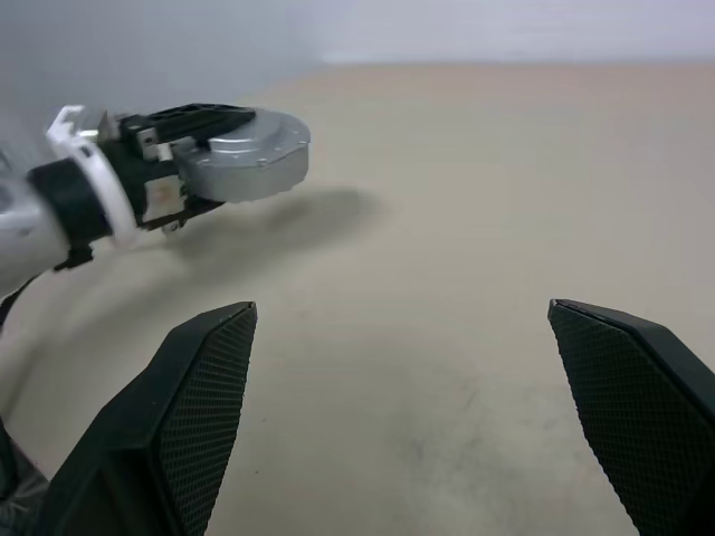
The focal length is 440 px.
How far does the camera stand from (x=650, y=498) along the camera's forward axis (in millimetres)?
68

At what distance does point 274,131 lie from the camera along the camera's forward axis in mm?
258

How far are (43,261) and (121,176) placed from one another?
0.057 m

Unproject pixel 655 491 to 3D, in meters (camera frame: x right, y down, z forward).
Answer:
(0.047, 0.035, 0.068)

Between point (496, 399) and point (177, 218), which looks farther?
point (177, 218)

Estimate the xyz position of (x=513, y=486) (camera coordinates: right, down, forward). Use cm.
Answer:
(6.1, 8.2, 16.4)

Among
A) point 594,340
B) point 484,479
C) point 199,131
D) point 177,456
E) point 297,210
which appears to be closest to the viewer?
point 177,456

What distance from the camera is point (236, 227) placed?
33.9cm

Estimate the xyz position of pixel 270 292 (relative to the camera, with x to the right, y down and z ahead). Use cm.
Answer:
(-5.0, 1.4, 27.2)

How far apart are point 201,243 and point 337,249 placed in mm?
106

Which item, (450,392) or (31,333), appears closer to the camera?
(450,392)

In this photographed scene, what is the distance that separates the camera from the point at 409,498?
0.545 ft

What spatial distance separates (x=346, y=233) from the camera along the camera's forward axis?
1.031 feet

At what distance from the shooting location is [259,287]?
276 millimetres

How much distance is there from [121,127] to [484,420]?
0.237m

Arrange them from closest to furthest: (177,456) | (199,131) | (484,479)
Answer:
1. (177,456)
2. (484,479)
3. (199,131)

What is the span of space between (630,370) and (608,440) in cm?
1.6

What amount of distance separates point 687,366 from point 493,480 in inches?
4.71

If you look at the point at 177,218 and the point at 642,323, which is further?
the point at 177,218

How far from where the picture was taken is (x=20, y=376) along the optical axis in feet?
0.819

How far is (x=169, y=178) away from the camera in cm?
24.5

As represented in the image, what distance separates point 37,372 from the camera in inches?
9.82

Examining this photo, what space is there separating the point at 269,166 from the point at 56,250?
0.386ft
